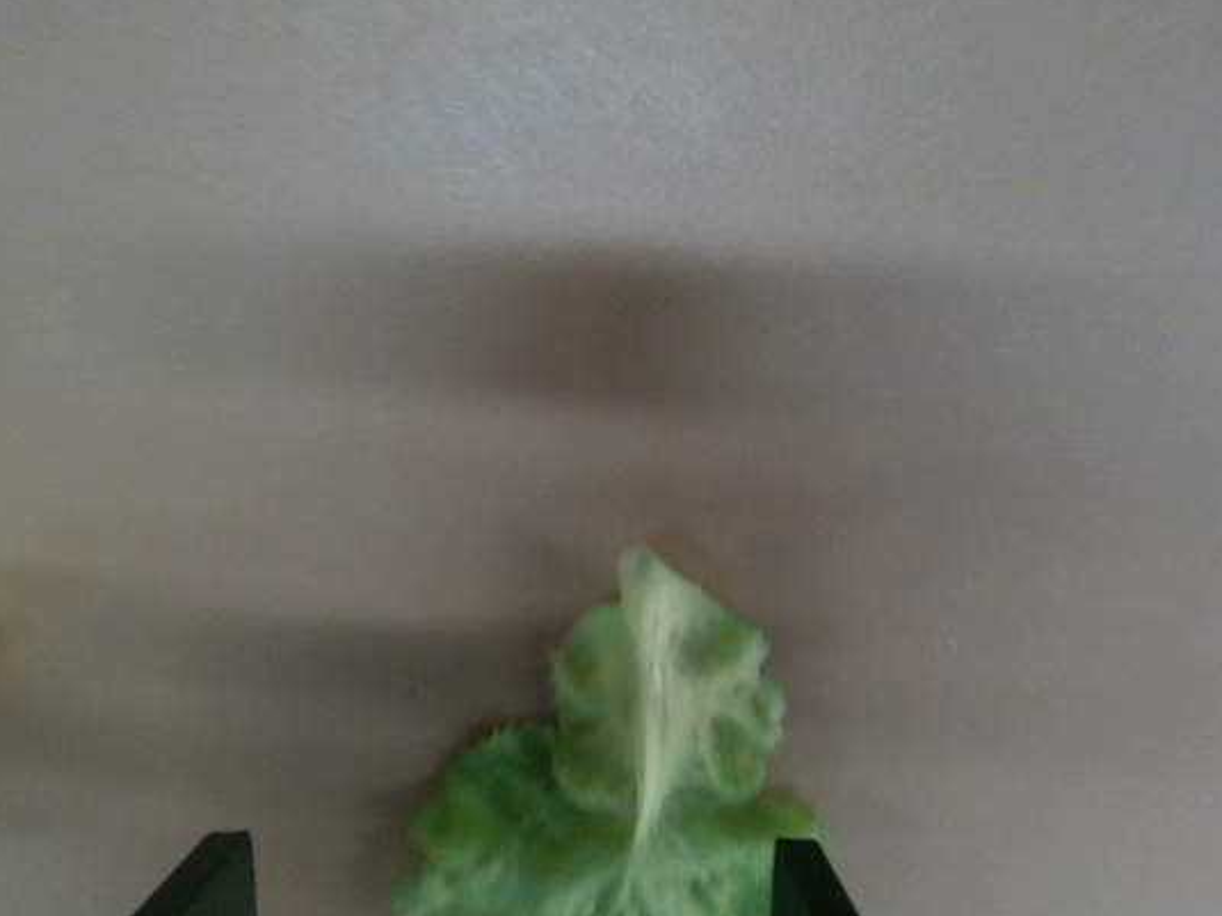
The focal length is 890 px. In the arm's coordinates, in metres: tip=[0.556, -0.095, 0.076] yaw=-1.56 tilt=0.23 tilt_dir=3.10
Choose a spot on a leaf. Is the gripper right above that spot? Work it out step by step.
Leaf: pixel (590, 889)
Where the gripper would land: (539, 660)
Offset right in the image: about 0.013 m
Offset up in the image: about -0.062 m
Image right, in the arm's axes = (cos(yaw), sin(yaw)) = (cos(-1.56), sin(-1.56)) = (0.011, -1.000)
Image up, in the arm's axes = (-sin(yaw), cos(yaw)) = (1.000, 0.011)
Move = offset right * image right + offset up * image up = 0.013 * (0.011, -1.000) + (-0.062) * (1.000, 0.011) = (-0.062, -0.014) m
Target = tip + move = (0.556, -0.095) + (-0.062, -0.014) = (0.494, -0.109) m
Distance to move = sqrt((-0.062)^2 + (-0.014)^2) = 0.064 m
Lined up (within 0.02 m)? 0.064 >= 0.02, so no
